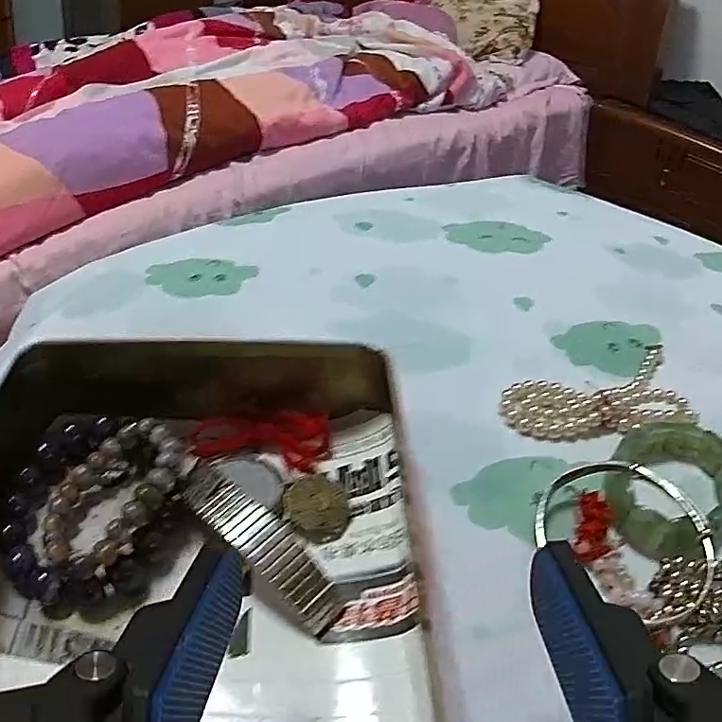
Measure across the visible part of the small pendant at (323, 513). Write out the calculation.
Actual size ≈ 2.6 cm
Edges: (291, 481), (343, 532)
Apparent size = sqrt((343 - 291)^2 + (532 - 481)^2) = 73 px
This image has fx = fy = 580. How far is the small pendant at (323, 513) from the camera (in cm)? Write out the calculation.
Depth = focal length * actual size / apparent size = 580 * 2.6 / 73 = 20.7 cm
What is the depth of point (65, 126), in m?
0.71
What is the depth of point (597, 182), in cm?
150.9
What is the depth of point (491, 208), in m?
0.40
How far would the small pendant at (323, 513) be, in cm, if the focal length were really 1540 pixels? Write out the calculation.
Depth = focal length * actual size / apparent size = 1540 * 2.6 / 73 = 54.8 cm
